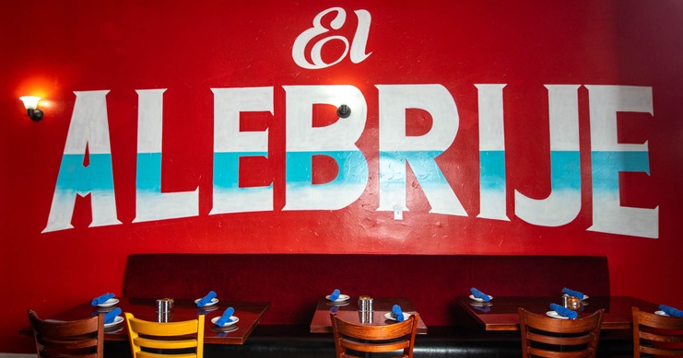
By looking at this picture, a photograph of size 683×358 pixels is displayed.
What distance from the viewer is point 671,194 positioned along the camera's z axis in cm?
377

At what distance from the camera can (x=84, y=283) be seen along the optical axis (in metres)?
3.99

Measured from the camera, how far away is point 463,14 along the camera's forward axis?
12.9ft

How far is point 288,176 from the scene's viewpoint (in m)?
3.89

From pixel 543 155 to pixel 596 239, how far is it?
33.5 inches

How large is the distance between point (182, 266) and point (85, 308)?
0.79 meters

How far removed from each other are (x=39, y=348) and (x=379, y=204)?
8.29 ft

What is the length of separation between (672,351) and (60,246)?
15.3ft

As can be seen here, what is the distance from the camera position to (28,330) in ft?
8.96

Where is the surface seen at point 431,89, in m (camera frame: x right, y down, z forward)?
(0.79, -0.78, 3.90)

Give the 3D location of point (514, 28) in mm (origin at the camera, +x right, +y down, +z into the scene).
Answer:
(1523, -1328, 3912)

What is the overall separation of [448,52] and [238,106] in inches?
75.1

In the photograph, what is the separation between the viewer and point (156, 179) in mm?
3951

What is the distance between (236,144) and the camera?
12.9 feet

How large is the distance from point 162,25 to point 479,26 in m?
2.84

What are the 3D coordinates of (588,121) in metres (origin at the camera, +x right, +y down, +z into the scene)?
(2.13, -0.49, 3.82)

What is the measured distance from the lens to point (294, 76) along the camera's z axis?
3976 millimetres

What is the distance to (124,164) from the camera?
3988mm
